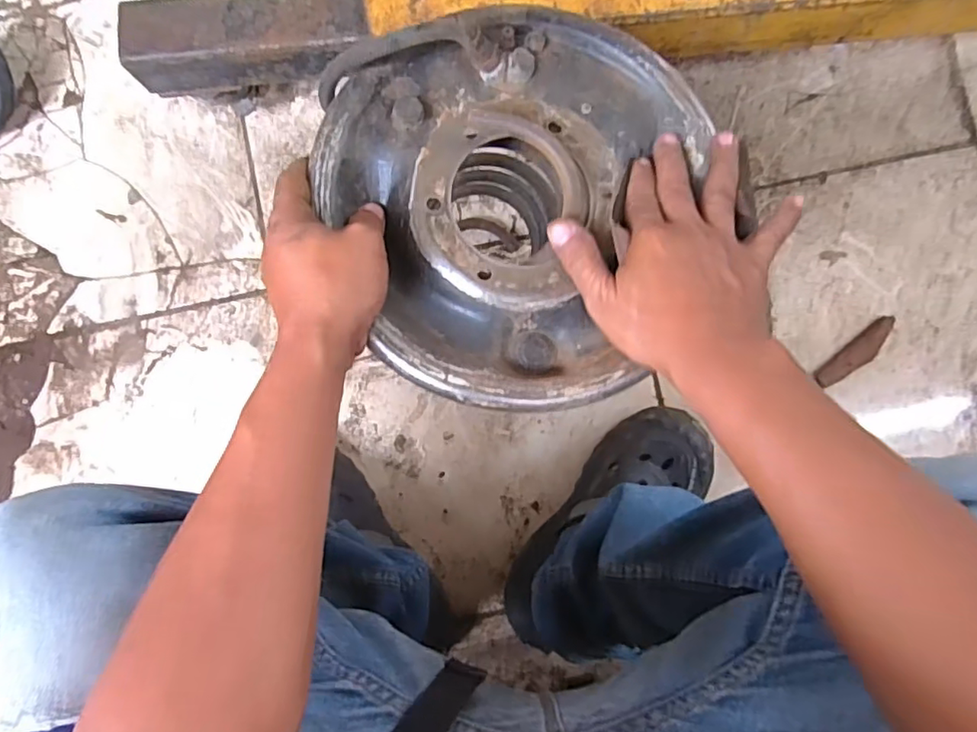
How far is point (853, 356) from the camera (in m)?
0.658
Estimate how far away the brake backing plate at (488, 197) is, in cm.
38.4
